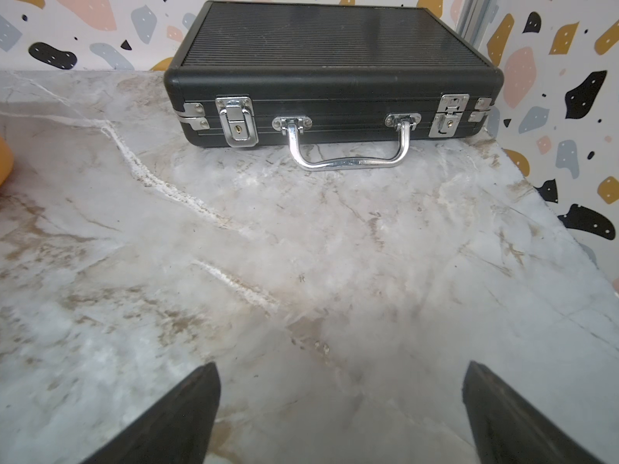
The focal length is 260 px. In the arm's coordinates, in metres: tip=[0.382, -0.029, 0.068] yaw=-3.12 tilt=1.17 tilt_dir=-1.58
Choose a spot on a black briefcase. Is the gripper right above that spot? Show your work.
Black briefcase: pixel (330, 48)
Where the gripper would land: (337, 405)
Offset right in the picture ≈ -0.015 m
Offset up in the picture ≈ 0.259 m
Picture right, in the arm's axes = (cos(yaw), sin(yaw)) = (cos(-3.12), sin(-3.12)) = (-1.000, -0.022)
Picture up, in the arm's axes = (-sin(yaw), cos(yaw)) = (0.022, -1.000)
Move = offset right · picture right + offset up · picture up = -0.015 · (-1.000, -0.022) + 0.259 · (0.022, -1.000) = (0.021, -0.259) m
Goal = tip + move = (0.382, -0.029) + (0.021, -0.259) = (0.403, -0.288) m
Distance to move = √(0.021² + (-0.259)²) = 0.260 m
Lined up (within 0.02 m)? 0.260 ≥ 0.02, so no
